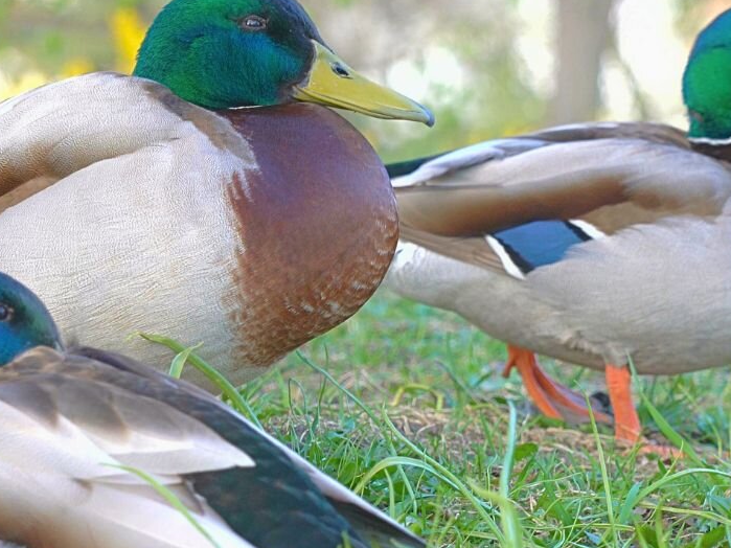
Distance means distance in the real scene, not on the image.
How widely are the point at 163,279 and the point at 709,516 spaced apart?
3.44 feet

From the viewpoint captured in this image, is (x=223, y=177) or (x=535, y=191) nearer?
(x=223, y=177)

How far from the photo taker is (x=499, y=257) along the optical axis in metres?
3.70

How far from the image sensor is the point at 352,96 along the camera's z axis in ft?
10.1

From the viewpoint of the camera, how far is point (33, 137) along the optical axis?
2799 millimetres

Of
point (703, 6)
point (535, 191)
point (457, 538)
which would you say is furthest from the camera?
point (703, 6)

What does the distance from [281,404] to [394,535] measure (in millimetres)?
1267

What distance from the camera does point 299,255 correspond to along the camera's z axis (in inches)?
109

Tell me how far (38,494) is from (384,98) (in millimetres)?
1435

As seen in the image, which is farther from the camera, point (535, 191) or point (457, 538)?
point (535, 191)

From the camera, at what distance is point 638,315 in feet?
12.0

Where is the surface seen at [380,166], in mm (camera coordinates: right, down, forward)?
(29, -213, 3005)

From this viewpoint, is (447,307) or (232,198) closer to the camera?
(232,198)

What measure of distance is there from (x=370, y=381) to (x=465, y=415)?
1.74 feet

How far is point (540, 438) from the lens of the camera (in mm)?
3540

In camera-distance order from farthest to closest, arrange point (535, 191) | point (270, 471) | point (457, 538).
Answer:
point (535, 191)
point (457, 538)
point (270, 471)

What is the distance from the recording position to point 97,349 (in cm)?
233

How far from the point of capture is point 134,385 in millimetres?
2111

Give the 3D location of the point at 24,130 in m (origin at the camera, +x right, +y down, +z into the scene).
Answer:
(-0.64, -0.27, 2.82)

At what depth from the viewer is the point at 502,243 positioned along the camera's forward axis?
12.2 ft

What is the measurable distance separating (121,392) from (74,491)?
0.19 m

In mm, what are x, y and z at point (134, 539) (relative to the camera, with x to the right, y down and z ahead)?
(-292, 334, 1884)

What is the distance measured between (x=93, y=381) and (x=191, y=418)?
15cm
